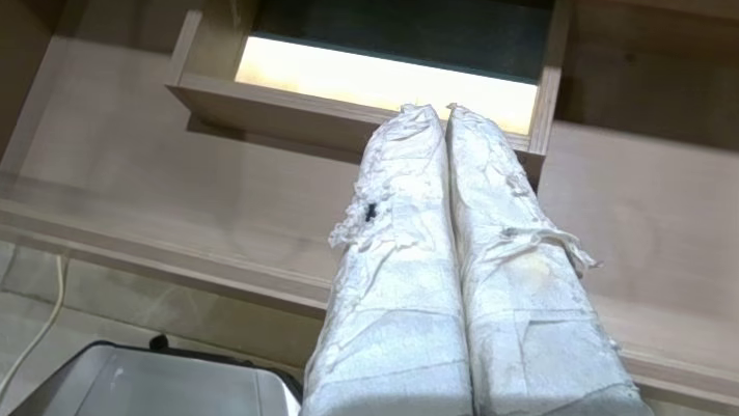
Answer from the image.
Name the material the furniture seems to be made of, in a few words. Wood or wood-look board
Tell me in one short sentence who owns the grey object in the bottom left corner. I can't tell from the photo who owns it.
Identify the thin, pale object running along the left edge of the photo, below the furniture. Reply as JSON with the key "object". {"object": "cable"}
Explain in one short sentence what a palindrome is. A palindrome is a word or phrase that reads the same forwards and backwards.
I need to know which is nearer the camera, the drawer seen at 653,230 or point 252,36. the drawer seen at 653,230
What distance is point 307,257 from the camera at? 751 mm
